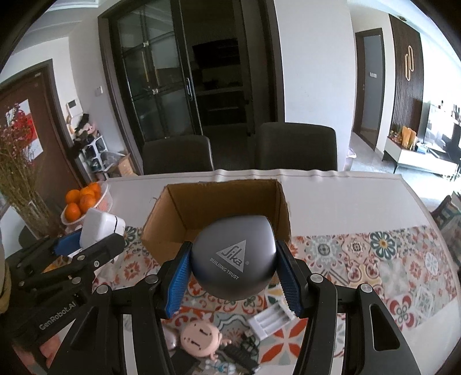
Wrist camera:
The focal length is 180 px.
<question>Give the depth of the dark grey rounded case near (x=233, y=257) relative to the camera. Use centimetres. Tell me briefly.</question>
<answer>About 9.5 cm from the camera.</answer>
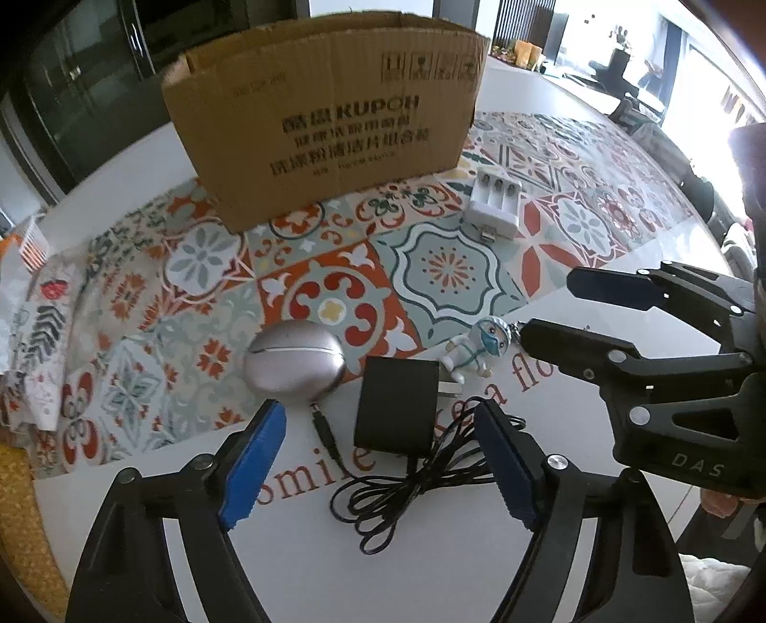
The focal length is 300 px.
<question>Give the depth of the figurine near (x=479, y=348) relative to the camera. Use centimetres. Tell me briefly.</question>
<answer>About 16.9 cm from the camera.</answer>
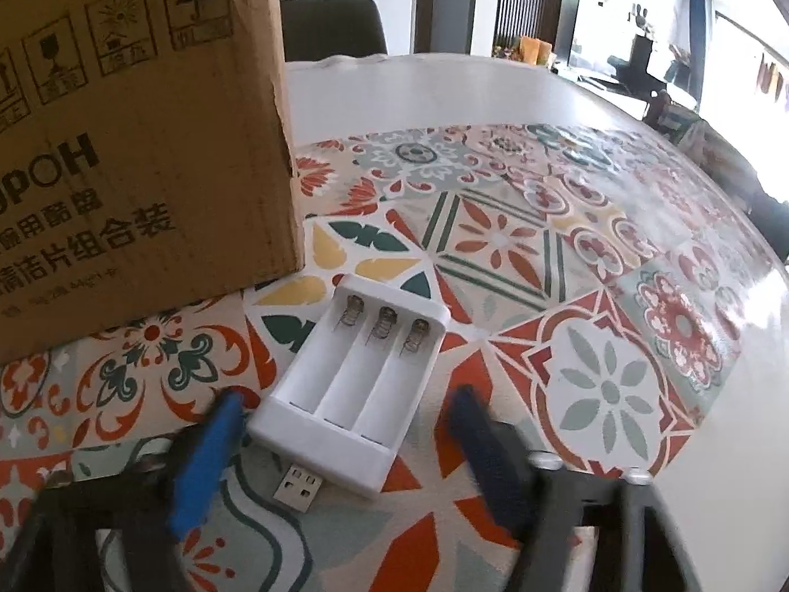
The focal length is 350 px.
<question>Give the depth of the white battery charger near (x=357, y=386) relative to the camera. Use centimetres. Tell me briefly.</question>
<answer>About 11.7 cm from the camera.</answer>
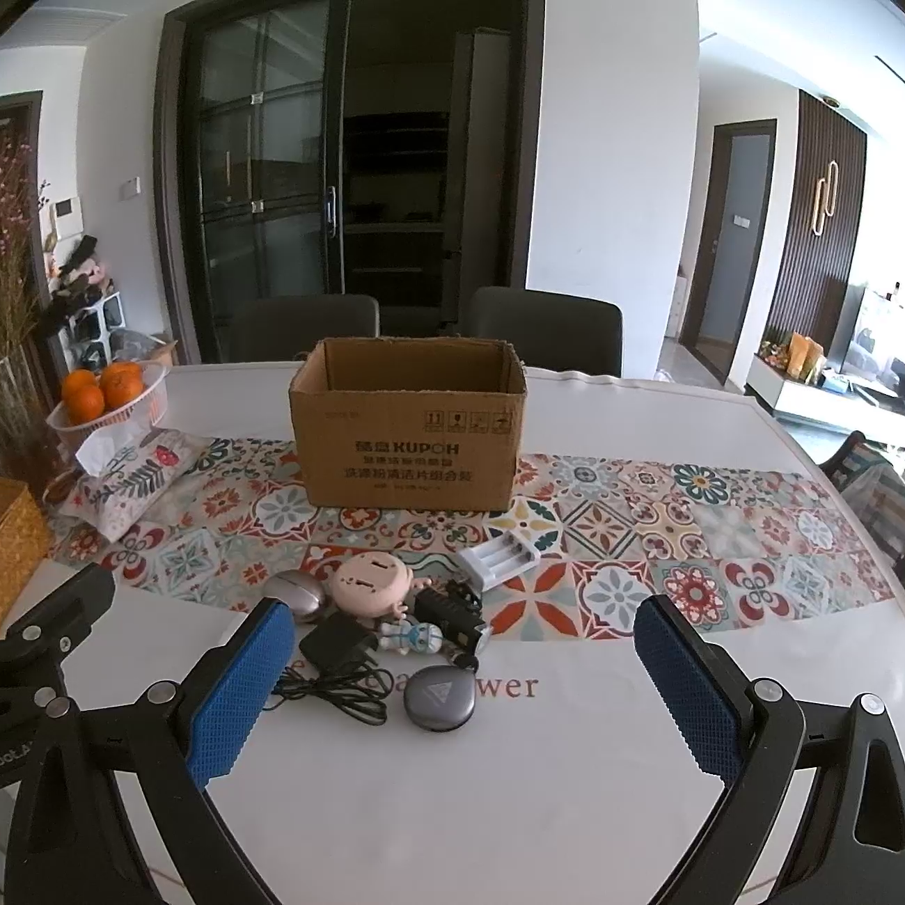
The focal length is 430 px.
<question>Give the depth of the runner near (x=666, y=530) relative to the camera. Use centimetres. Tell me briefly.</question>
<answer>About 46.9 cm from the camera.</answer>
